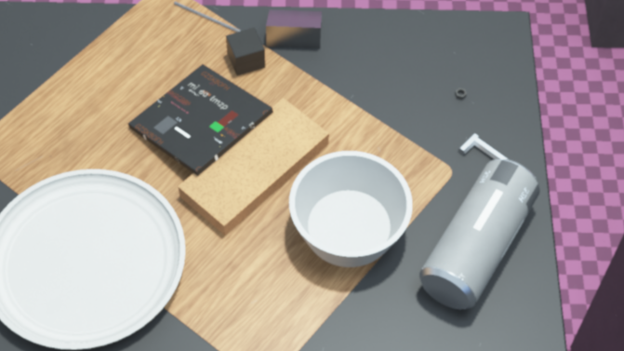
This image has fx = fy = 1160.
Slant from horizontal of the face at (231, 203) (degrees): 0
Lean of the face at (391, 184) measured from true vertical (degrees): 16
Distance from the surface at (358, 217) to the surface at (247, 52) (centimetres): 19.7
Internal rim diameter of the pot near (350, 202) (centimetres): 9.7
